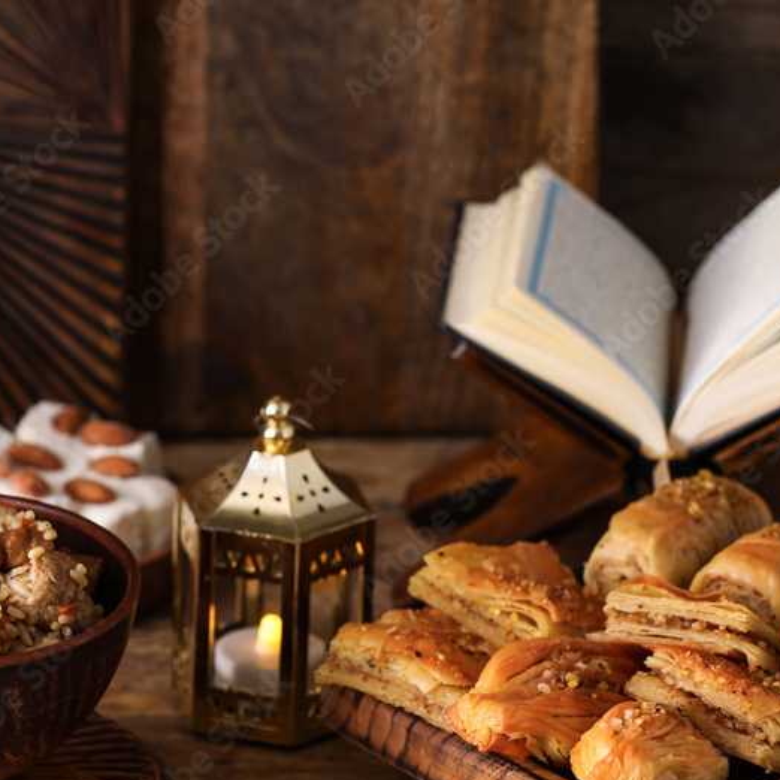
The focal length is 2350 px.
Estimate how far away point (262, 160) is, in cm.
127.3
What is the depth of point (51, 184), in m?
1.252
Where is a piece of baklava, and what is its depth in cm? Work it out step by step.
Location: (505, 592)
Edge pixels: (414, 574), (599, 611)
Size in pixels = √((599 − 414)² + (611 − 574)²) = 189 px
Real size ≈ 7.7 cm
Distance from the camera = focal length × real size / size in pixels = 2350 × 7.7 / 189 = 95.7 cm
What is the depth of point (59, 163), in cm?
124.8
